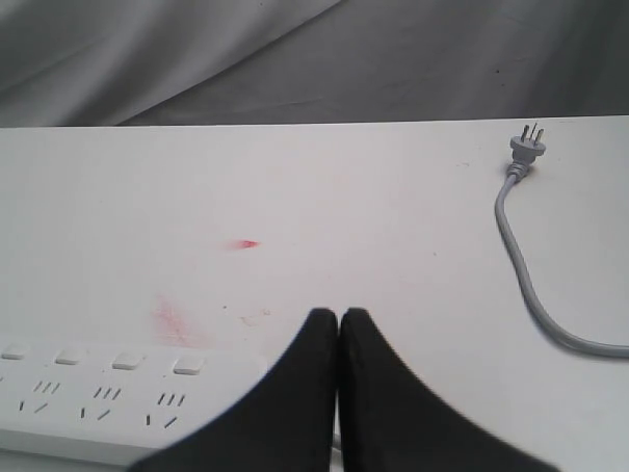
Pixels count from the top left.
Measured from the fingertips in the gripper frame, the power strip at (105, 399) lies 0.134 m to the left, 0.130 m down and 0.153 m forward.
